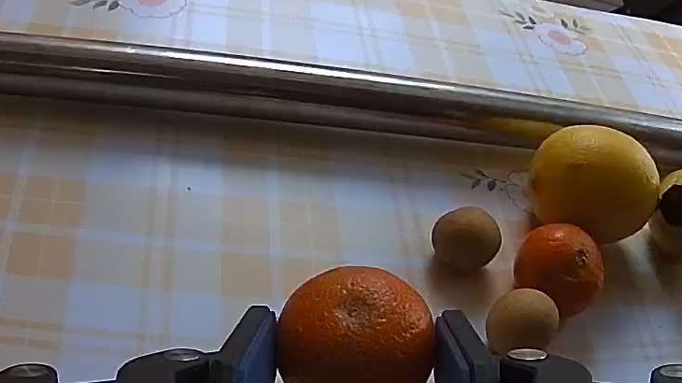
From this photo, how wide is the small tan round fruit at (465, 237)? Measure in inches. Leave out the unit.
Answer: 1.1
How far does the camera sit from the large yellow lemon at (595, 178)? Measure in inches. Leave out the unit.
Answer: 11.3
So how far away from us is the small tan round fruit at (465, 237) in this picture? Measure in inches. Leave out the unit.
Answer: 11.0
